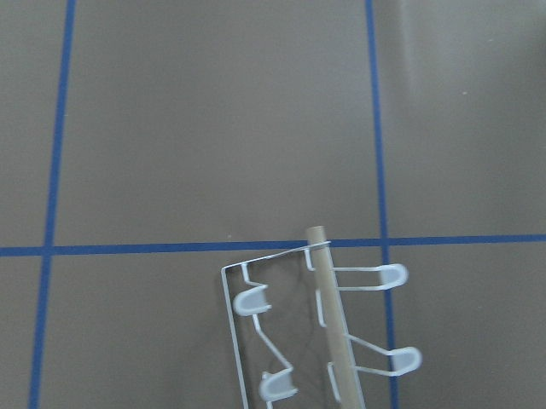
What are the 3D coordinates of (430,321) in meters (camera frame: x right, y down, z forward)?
(0.201, 0.148, 0.505)

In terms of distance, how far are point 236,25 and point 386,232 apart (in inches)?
13.46

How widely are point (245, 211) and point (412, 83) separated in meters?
0.293

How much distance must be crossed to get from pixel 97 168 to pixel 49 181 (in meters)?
0.056

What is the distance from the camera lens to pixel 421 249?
0.518m

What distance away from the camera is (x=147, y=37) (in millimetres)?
511

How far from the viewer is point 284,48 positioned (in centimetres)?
53.8

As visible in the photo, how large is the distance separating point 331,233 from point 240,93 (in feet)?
0.720

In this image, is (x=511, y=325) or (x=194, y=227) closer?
(x=194, y=227)

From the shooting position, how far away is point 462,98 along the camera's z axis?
55.5 centimetres

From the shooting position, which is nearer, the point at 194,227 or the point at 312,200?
the point at 194,227

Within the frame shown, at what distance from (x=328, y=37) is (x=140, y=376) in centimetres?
49.1

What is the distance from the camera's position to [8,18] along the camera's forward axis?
0.486 metres

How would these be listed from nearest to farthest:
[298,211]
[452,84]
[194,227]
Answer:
[194,227], [298,211], [452,84]

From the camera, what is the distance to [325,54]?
544 millimetres

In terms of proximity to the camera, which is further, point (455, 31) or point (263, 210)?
point (455, 31)

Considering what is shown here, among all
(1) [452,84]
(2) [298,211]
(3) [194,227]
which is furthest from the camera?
(1) [452,84]

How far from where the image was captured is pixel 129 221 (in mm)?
465

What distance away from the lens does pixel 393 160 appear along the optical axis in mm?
532

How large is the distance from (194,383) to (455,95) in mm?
508

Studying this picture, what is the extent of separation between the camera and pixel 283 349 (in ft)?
1.546

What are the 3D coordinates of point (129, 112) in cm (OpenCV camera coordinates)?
(-17.8, -11.7, 49.0)

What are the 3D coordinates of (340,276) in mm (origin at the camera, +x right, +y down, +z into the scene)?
(86, 90, 503)
